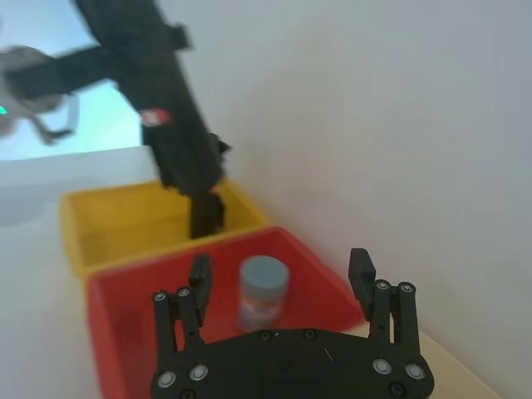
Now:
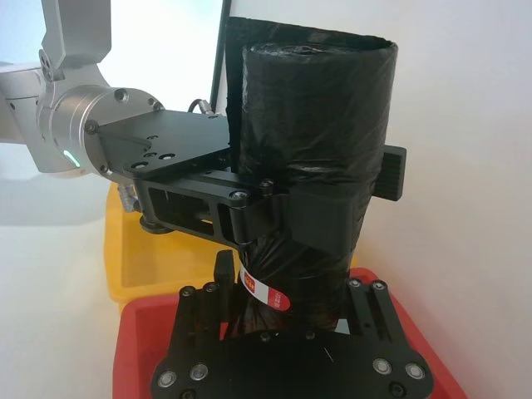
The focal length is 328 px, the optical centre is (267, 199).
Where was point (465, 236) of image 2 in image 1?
[334, 183]
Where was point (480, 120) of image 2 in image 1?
[323, 102]
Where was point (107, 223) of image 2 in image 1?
[63, 228]
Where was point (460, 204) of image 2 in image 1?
[327, 162]
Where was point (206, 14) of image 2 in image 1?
hidden
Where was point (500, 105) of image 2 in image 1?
[331, 90]
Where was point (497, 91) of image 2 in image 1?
[327, 81]
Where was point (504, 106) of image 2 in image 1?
[333, 90]
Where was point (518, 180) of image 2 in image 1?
[350, 135]
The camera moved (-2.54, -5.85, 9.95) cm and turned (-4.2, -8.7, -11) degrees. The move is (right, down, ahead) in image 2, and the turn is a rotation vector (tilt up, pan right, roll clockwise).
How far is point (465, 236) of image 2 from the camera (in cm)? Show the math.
Match in image 1: (334, 183)
Lens distortion: small
With the camera's turn undone = (334, 183) rotated by (4.2, 8.7, 11) degrees = (392, 176)
Shift in x = 392 - 465 = -73 px
Pixels from centre = 392 - 267 = 125 px
Depth = (focal length × move right - pixels from centre × move ahead) / shift = (328 × (-2.54) - 125 × 9.95) / (-73) = (-833.12 - 1243.75) / (-73) = -2076.87 / (-73) = 28.5 cm
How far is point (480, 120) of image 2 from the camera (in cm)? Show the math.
Match in image 1: (323, 102)
Lens distortion: small
With the camera's turn undone = (323, 102) rotated by (4.2, 8.7, 11) degrees = (399, 89)
Shift in x = 399 - 480 = -81 px
Pixels from centre = 399 - 267 = 132 px
Depth = (focal length × move right - pixels from centre × move ahead) / shift = (328 × (-2.54) - 132 × 9.95) / (-81) = (-833.12 - 1313.4) / (-81) = -2146.52 / (-81) = 26.5 cm
